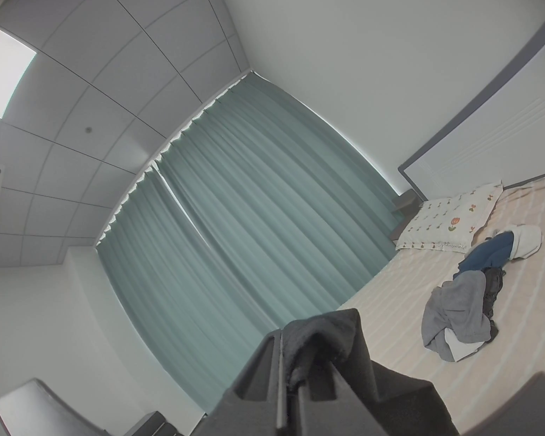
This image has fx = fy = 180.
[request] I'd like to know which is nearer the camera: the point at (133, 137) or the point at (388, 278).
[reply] the point at (388, 278)
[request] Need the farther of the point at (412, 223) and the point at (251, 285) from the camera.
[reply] the point at (251, 285)
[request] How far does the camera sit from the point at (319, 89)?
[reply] approx. 4.5 ft
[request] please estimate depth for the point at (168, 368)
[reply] approx. 5.4 ft
